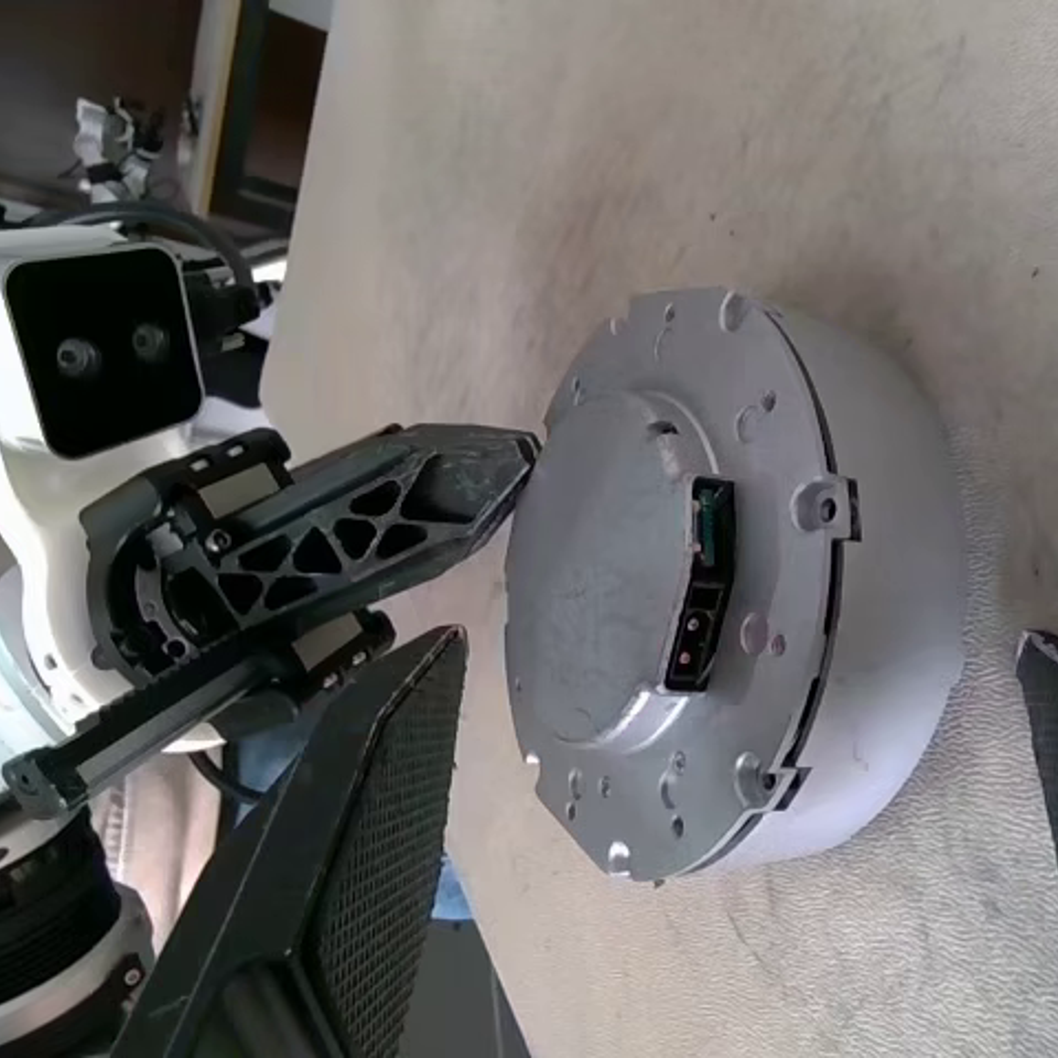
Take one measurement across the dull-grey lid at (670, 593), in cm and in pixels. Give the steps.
Actual size ≈ 8.2 cm
Endpoints: (662, 876), (679, 293)
Size in the image = √((679 − 662)² + (876 − 293)²) = 583 px
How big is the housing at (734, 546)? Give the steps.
Actual size ≈ 7.4 cm
Endpoints: (724, 869), (743, 294)
Size in the image = √((743 − 724)² + (869 − 294)²) = 575 px
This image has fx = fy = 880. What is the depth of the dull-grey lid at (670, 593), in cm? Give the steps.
Distance = focal length × actual size / size in the image = 880 × 8.2 / 583 = 12.4 cm
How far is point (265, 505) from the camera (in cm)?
16.3
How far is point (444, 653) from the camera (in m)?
0.10
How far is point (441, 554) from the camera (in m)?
0.16
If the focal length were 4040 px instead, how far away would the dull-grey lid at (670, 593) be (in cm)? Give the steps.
Distance = focal length × actual size / size in the image = 4040 × 8.2 / 583 = 56.8 cm
